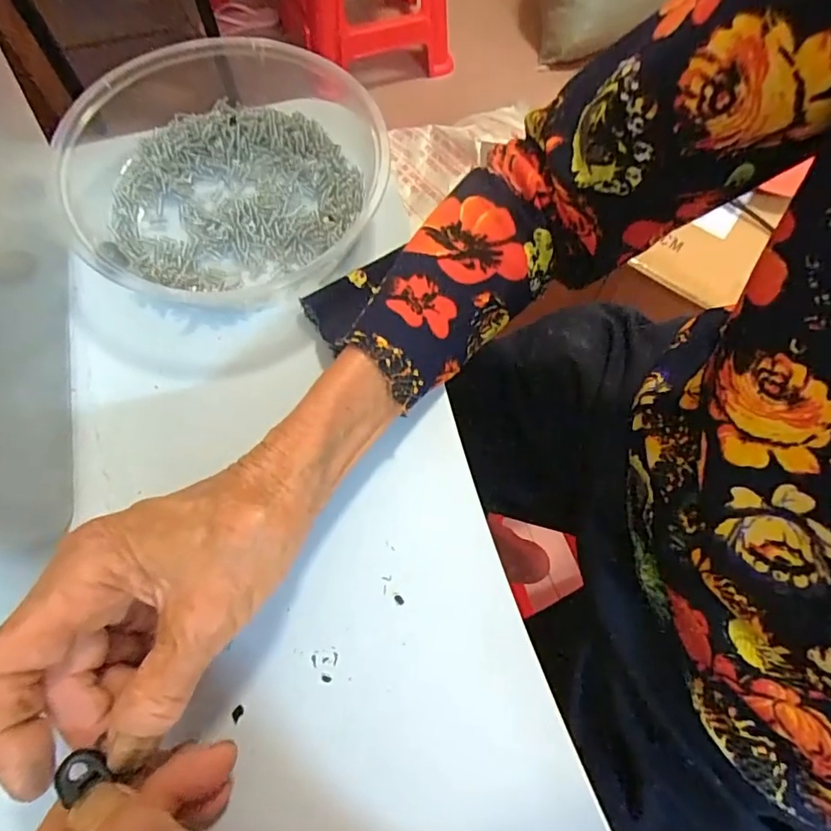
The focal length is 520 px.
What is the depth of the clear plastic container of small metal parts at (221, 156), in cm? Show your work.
Edges: (53, 168), (390, 168)
Physical span ≈ 20.6 cm
Apparent span = 390 − 53 = 337 px
Depth = focal length × physical span / apparent span = 520 × 20.6 / 337 = 31.8 cm
